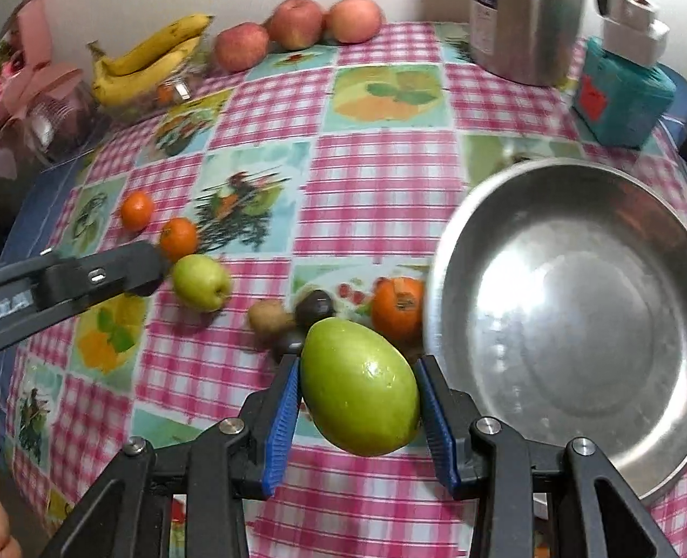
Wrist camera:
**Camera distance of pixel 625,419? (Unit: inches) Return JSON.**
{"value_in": 5.5}

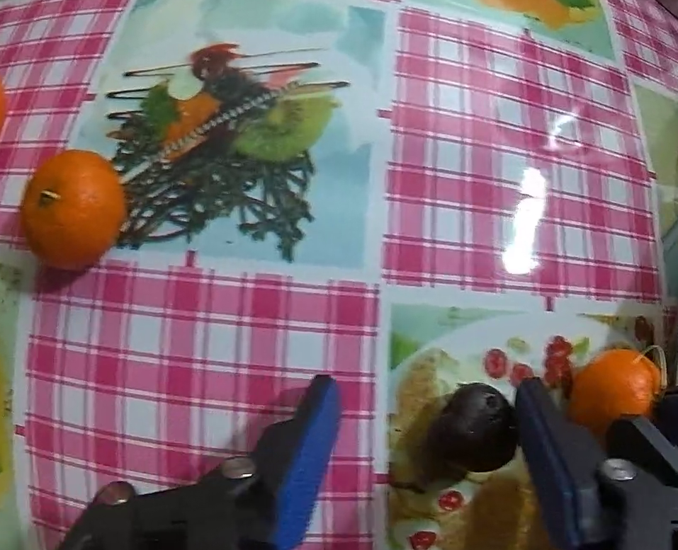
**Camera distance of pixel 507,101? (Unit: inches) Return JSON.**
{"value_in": 6.2}

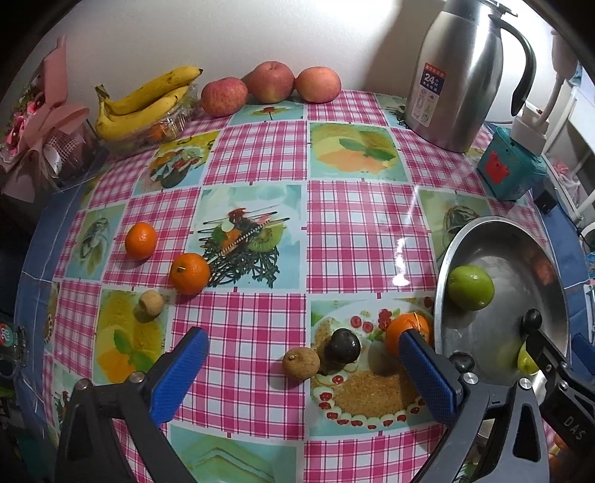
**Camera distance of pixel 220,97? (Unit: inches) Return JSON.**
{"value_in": 10.7}

